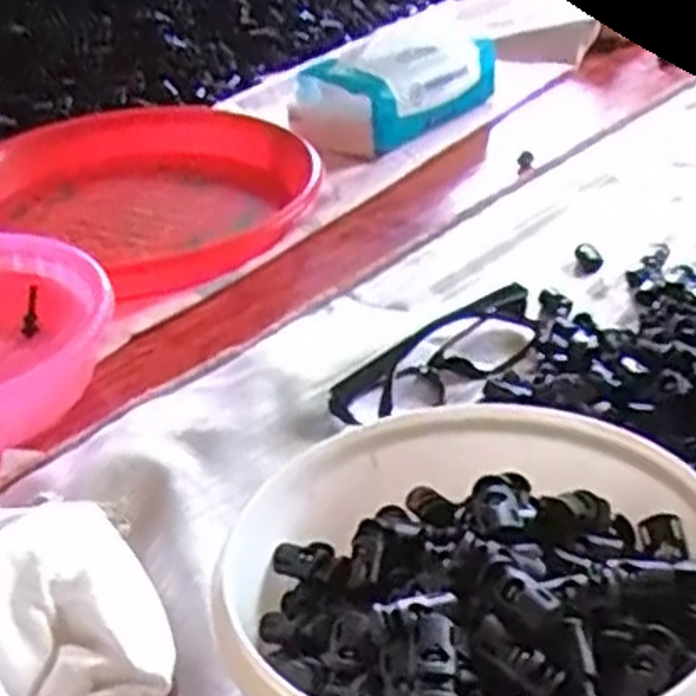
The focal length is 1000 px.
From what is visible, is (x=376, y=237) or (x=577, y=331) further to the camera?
(x=376, y=237)

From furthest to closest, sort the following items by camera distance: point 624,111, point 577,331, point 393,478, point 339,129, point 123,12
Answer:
1. point 123,12
2. point 624,111
3. point 339,129
4. point 577,331
5. point 393,478

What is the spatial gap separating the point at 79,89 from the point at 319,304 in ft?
1.455

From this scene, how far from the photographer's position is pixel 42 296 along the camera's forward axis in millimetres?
580

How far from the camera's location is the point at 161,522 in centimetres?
43.2

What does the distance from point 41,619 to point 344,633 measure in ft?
0.353

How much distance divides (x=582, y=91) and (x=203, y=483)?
56.7cm

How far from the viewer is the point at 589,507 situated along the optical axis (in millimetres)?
345

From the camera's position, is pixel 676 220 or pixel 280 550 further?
pixel 676 220

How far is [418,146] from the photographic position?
0.768 metres

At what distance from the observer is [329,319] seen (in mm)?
572

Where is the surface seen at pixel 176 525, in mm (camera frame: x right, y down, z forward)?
(-74, 77, 432)

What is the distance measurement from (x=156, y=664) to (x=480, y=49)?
1.994 feet

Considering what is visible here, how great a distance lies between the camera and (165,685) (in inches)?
13.46

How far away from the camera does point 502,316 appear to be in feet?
1.799

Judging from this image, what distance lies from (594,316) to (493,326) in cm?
5.8

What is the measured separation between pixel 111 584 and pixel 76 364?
17.2 centimetres

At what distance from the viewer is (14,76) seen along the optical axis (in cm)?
90.8

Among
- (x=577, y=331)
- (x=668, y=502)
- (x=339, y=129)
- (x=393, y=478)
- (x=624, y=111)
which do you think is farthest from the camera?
(x=624, y=111)

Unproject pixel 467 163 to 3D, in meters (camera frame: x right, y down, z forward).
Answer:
(0.090, -0.140, 0.765)

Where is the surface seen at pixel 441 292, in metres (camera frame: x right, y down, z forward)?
(0.054, -0.032, 0.582)

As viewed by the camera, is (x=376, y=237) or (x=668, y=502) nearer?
(x=668, y=502)

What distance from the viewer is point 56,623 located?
1.120 ft
